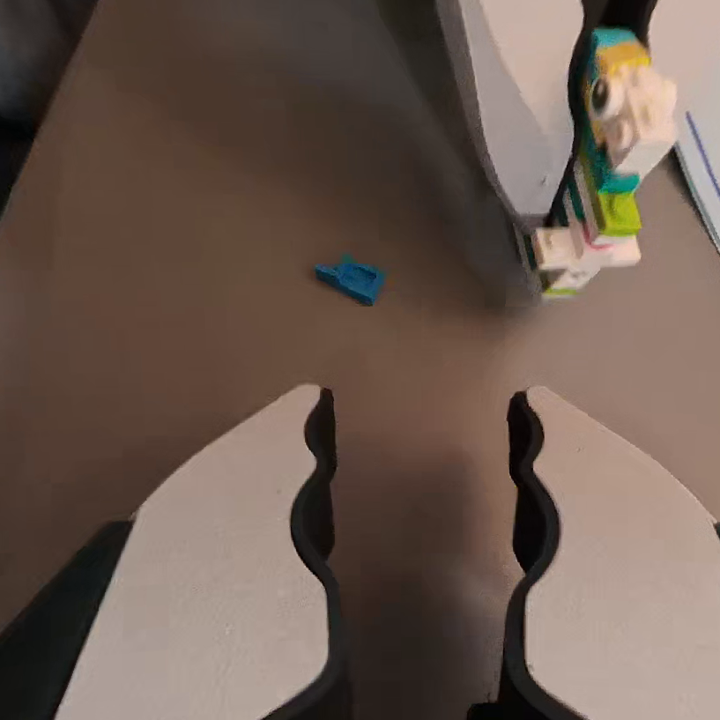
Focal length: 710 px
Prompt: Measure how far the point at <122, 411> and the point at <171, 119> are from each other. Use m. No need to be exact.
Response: ~0.07 m

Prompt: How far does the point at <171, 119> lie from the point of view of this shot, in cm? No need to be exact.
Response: About 18 cm.

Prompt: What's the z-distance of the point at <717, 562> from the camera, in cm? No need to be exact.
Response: Looks like 8 cm.

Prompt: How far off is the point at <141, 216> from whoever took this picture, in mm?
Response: Depth: 173 mm.

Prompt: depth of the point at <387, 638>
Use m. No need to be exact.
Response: Depth: 0.14 m.

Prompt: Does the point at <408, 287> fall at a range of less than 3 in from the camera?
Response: No.

